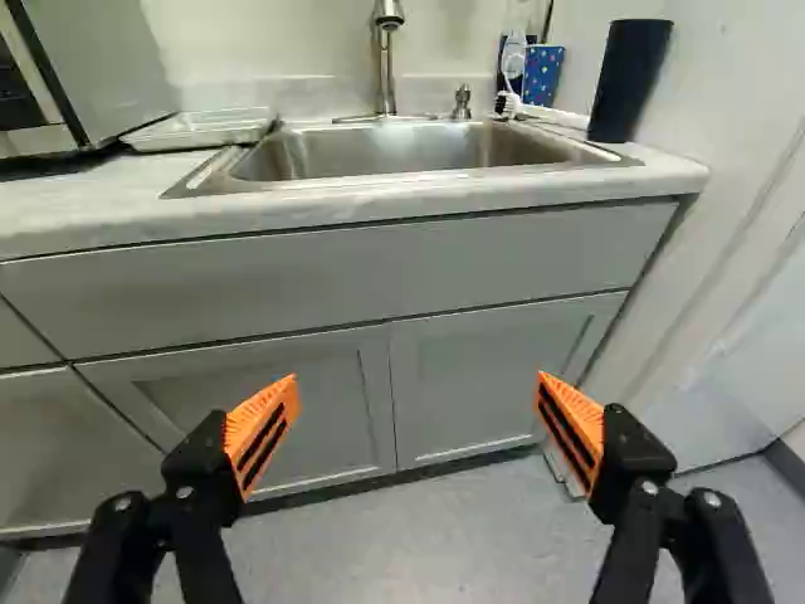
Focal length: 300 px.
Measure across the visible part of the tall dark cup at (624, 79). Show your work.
Physical size ≈ 8.3 cm
Endpoints: (601, 74), (652, 85)
Size in pixels = √((652 - 601)² + (85 - 74)²) = 52 px
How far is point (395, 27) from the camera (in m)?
0.510
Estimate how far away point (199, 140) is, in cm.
51.0
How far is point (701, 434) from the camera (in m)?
0.706
